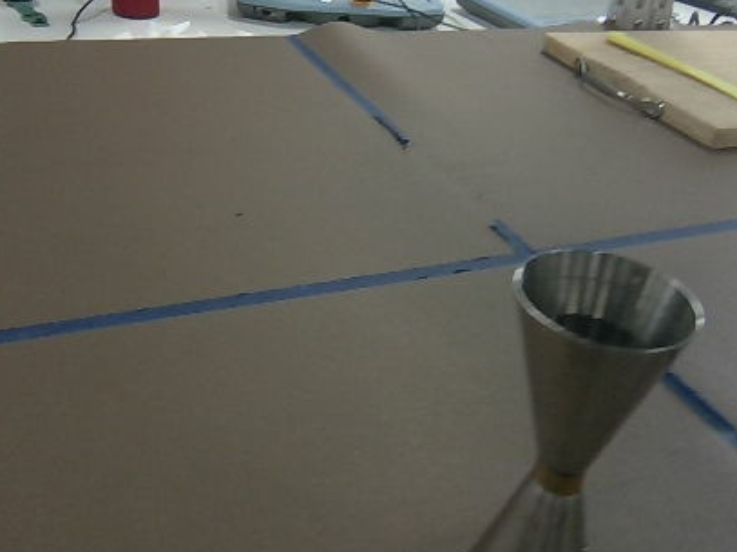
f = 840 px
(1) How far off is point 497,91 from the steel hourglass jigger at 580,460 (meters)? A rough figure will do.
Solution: The steel hourglass jigger at 580,460 and point 497,91 sit about 0.51 m from each other.
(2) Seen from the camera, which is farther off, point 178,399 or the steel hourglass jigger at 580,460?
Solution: From the camera's viewpoint, the farther of point 178,399 and the steel hourglass jigger at 580,460 is point 178,399.
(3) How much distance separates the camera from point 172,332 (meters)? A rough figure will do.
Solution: The distance between the lens and point 172,332 is 0.38 m.
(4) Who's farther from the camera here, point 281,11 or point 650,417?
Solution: Comparing how far point 281,11 and point 650,417 are from the camera, the farther is point 281,11.
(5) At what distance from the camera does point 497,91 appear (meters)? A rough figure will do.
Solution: Judging by eye, point 497,91 is 0.70 m from the camera.
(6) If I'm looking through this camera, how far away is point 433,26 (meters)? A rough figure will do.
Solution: Along the camera's viewing axis, point 433,26 is 1.20 m out.
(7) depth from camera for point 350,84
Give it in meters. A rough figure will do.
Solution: In this image, the depth of point 350,84 is roughly 0.68 m.
